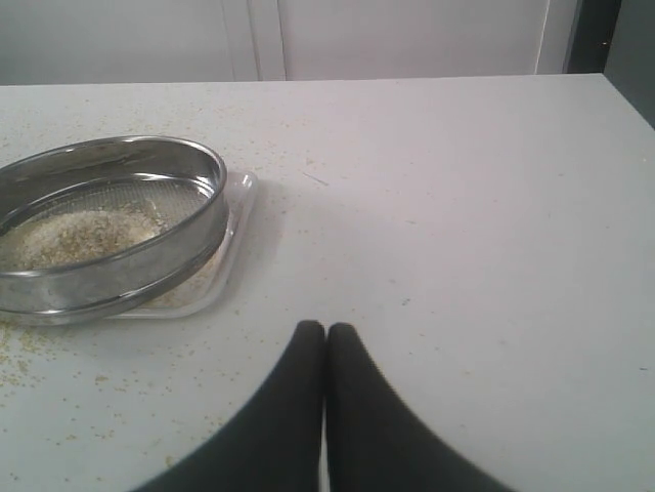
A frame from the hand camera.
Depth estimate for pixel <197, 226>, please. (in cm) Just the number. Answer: 36.0
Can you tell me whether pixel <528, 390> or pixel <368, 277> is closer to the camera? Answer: pixel <528, 390>
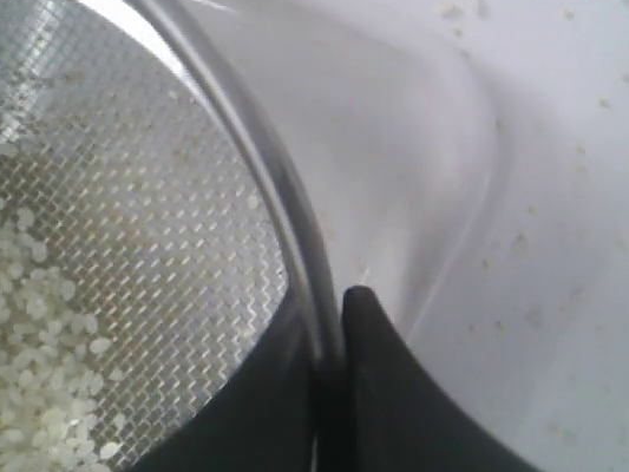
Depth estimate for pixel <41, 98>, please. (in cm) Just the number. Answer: 14.6
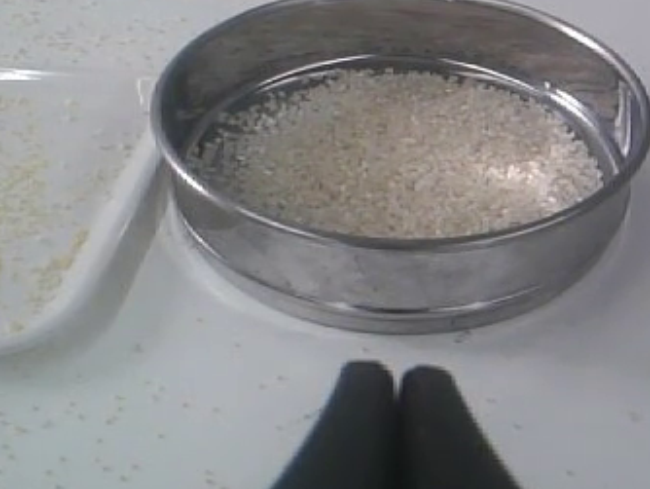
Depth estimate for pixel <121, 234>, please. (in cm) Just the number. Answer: 39.5
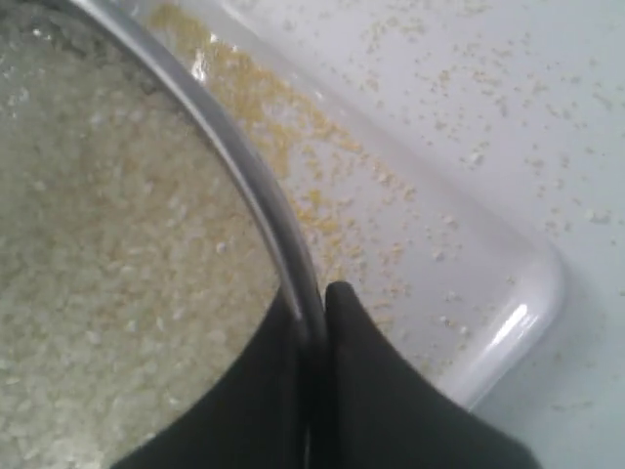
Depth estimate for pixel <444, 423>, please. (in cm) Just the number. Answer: 7.1
